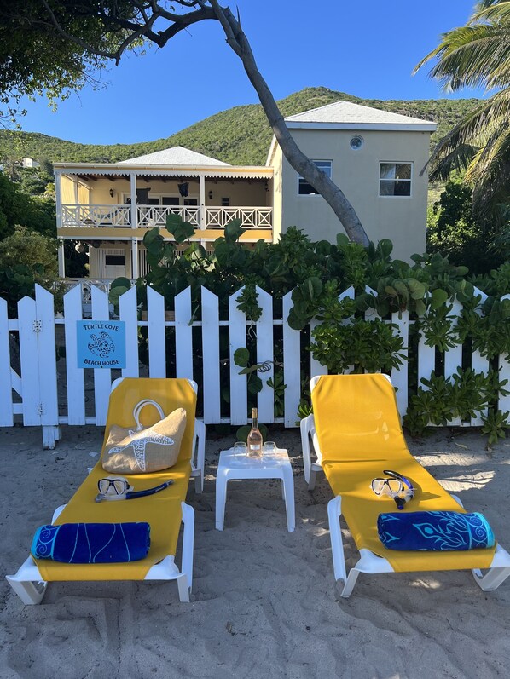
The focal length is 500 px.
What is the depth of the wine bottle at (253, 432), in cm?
333.6
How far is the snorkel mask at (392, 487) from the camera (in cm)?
285.4
